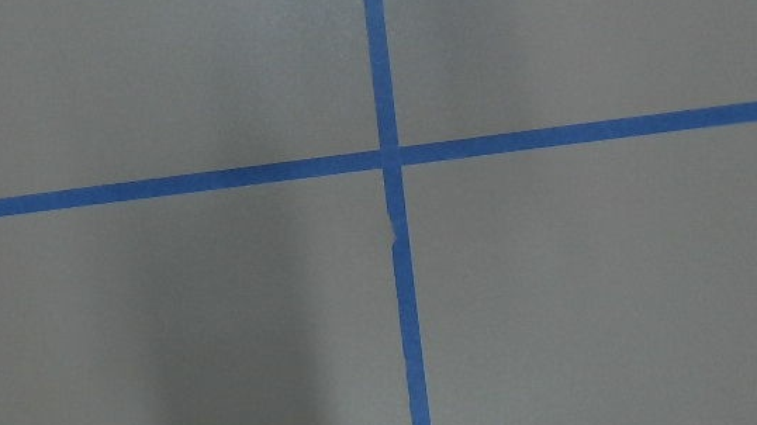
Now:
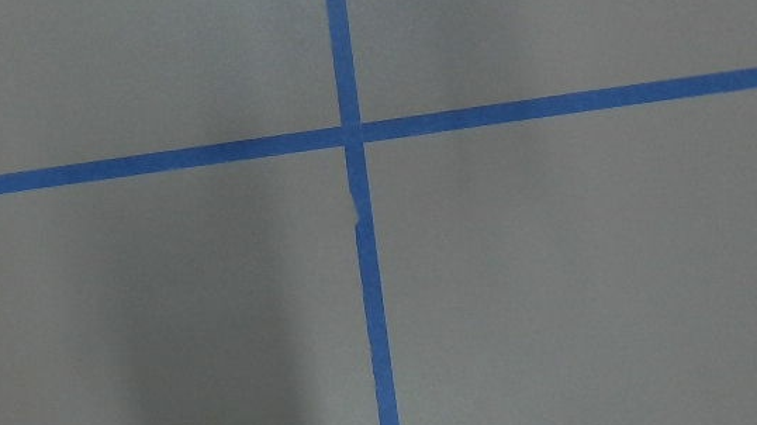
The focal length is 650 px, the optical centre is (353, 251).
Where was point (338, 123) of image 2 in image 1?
[377, 146]
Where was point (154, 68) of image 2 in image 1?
[201, 92]
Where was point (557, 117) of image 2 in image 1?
[588, 143]
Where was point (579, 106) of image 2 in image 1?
[608, 133]
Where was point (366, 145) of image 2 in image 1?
[404, 168]
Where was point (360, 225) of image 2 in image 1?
[397, 245]
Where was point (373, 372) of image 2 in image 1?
[407, 386]
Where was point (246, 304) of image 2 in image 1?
[286, 319]
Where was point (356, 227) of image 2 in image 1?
[393, 246]
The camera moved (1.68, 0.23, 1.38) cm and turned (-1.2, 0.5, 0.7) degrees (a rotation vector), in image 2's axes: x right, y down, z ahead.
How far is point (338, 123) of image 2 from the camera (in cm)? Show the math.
Match in image 1: (377, 146)
Lens distortion: small
Corrected for the turn = (377, 146) rotated by (1.2, -0.5, -0.7) degrees = (370, 132)
Disparity in x = 370 - 338 = 32 px
Pixels from centre = 370 - 353 = 17 px
Depth = (focal length × move right - pixels from centre × move ahead) / disparity = (650 × 1.68 - 17 × 1.38) / 32 = (1092 - 23.46) / 32 = 1068.54 / 32 = 33.4 cm
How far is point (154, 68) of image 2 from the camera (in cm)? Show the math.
Match in image 1: (201, 92)
Lens distortion: small
Corrected for the turn = (201, 92) rotated by (1.2, -0.5, -0.7) degrees = (192, 79)
Disparity in x = 192 - 154 = 38 px
Pixels from centre = 192 - 353 = -161 px
Depth = (focal length × move right - pixels from centre × move ahead) / disparity = (650 × 1.68 - (-161) × 1.38) / 38 = (1092 - (-222.18)) / 38 = 1314.18 / 38 = 34.6 cm
